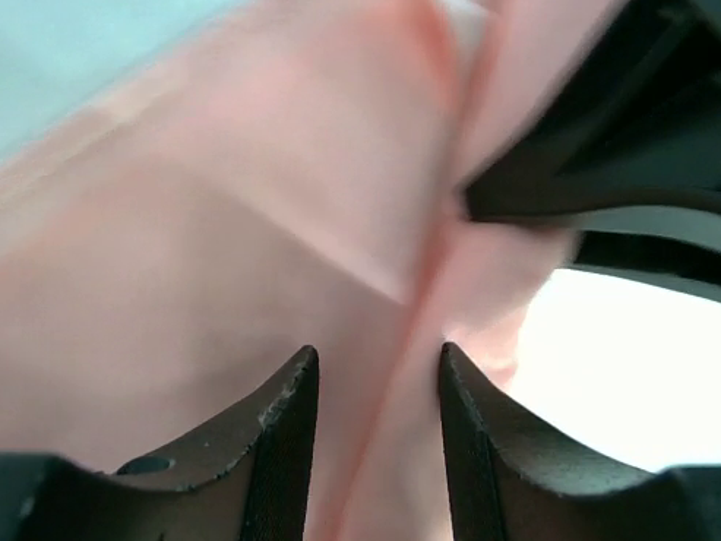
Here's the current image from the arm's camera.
[request] Work out how far pixel (x=481, y=220) is from the camera's viewpoint. Measure in mm. No need to be exact.
[reply] 168
[request] Determine whether pixel (x=601, y=218) is positioned at a distance of less than 300 mm from the camera.
[reply] Yes
[request] In terms of distance from the camera, does pixel (x=550, y=296) exceed pixel (x=271, y=211)?
[reply] Yes
[request] I need to know: is pixel (x=173, y=8) nearer the camera than pixel (x=449, y=209) is?
[reply] Yes
[request] Give me the depth of pixel (x=388, y=82). Measure in mm. No need to be exact.
[reply] 170
[request] distance pixel (x=550, y=296) and pixel (x=449, y=209)
Measure in mm. No need to be exact.
[reply] 54
